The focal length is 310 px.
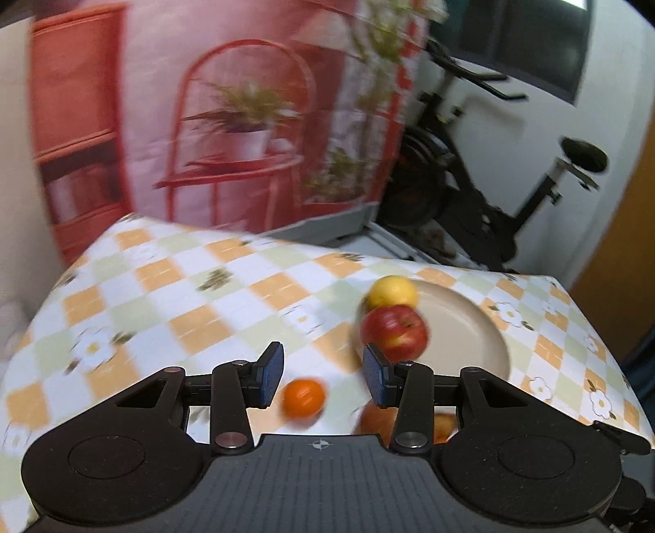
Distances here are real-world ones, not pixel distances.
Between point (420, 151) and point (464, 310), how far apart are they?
1047 mm

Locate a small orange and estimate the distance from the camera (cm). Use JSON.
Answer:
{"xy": [304, 398], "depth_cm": 24.0}

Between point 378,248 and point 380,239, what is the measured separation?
5.6cm

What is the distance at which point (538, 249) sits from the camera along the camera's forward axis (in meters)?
1.219

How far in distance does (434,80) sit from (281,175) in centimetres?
85.0

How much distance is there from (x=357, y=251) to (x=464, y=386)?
4.304 ft

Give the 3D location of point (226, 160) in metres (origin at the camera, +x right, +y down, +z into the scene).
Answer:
(-0.252, -0.311, 0.741)

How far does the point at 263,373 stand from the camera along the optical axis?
4.23 inches

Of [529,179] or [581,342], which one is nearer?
[581,342]

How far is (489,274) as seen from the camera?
0.511 metres

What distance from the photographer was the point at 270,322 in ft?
1.104

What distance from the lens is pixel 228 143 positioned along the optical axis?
0.711m

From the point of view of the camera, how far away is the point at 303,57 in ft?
2.243

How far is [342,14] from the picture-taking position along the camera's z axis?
64.8 centimetres

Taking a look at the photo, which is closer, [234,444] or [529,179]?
[234,444]

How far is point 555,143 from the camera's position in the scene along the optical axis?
3.179 ft

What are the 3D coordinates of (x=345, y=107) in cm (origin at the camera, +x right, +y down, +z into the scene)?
(7.9, -56.8, 90.7)

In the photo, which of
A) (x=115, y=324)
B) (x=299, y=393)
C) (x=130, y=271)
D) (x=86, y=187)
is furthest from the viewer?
(x=86, y=187)

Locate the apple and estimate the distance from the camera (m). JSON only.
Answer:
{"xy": [395, 332], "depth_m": 0.275}
